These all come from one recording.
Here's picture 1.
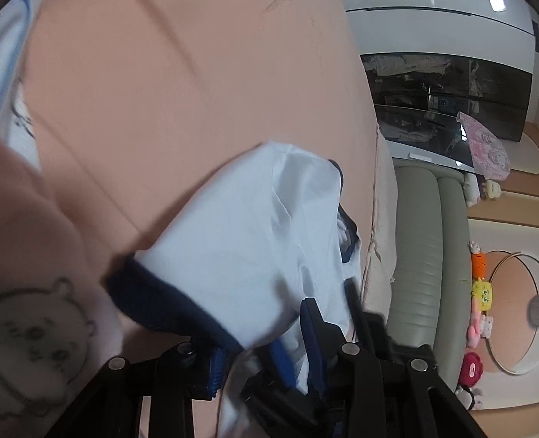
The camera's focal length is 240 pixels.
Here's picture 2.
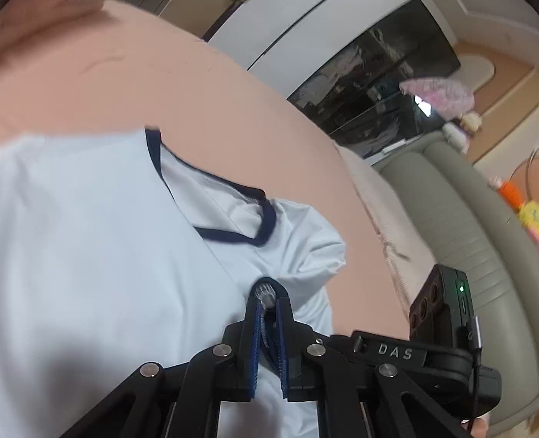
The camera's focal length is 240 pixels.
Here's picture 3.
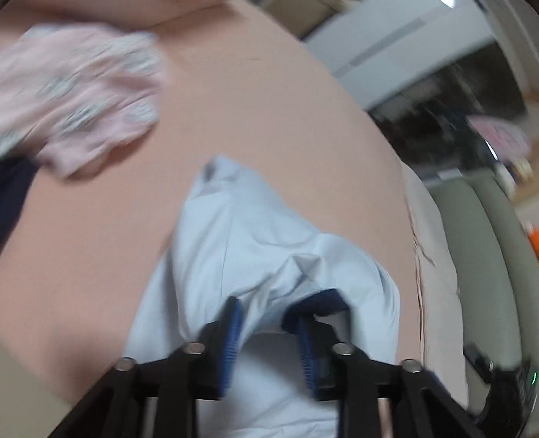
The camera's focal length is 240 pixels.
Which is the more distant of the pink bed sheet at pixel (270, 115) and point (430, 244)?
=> Point (430, 244) is deeper.
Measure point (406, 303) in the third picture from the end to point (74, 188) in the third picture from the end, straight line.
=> Estimated: 127.1 centimeters.
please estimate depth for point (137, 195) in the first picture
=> 11.6 centimeters from the camera.
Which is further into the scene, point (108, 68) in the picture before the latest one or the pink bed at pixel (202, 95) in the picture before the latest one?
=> I'd go with the pink bed at pixel (202, 95) in the picture before the latest one.
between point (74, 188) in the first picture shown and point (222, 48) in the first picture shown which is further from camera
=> I think point (222, 48) in the first picture shown.
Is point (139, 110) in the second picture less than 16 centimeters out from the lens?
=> No
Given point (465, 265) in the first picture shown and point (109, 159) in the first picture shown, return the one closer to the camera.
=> Should be point (109, 159) in the first picture shown.
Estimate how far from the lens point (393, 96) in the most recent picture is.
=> I'd say 166.6 centimeters.
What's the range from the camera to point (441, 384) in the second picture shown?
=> That's 7.1 centimeters.
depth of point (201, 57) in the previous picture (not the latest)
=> I'd estimate 62.1 centimeters.
